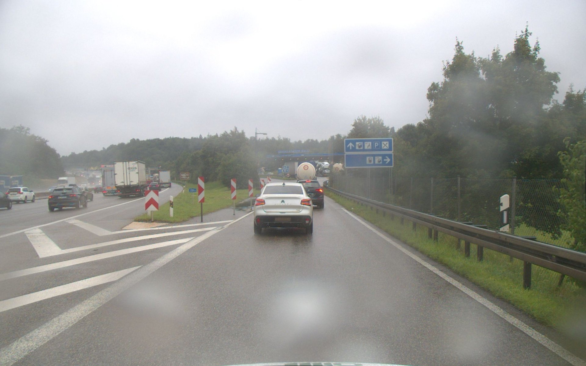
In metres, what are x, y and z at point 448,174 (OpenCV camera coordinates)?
(5.81, -0.22, 19.05)

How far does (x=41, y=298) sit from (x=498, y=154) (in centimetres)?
1650

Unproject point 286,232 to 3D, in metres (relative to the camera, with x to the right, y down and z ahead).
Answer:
(-0.32, 1.39, 13.69)

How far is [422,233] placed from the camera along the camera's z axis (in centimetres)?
1411

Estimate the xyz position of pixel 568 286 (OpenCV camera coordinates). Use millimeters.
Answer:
(4155, 1554, 7565)

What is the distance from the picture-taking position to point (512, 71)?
18.9 meters

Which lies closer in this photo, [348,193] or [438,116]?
[438,116]

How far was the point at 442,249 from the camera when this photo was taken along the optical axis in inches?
408

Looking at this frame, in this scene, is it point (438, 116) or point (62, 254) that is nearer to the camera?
point (62, 254)

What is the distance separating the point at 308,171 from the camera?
54.4 metres

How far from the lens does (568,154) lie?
7173 mm

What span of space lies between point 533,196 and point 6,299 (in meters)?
7.56

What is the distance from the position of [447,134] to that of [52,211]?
23.0 metres

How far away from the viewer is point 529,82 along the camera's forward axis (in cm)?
2018

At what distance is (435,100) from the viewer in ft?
69.3

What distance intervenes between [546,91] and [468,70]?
116 inches

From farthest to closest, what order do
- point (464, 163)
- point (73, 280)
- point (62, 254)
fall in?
point (464, 163) > point (62, 254) > point (73, 280)

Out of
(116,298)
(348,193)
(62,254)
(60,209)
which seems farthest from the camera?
(348,193)

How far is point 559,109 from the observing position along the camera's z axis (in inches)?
714

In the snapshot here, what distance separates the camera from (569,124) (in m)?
17.1

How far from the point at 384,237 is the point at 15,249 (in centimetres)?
957

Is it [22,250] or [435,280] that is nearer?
[435,280]

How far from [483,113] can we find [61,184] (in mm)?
24118
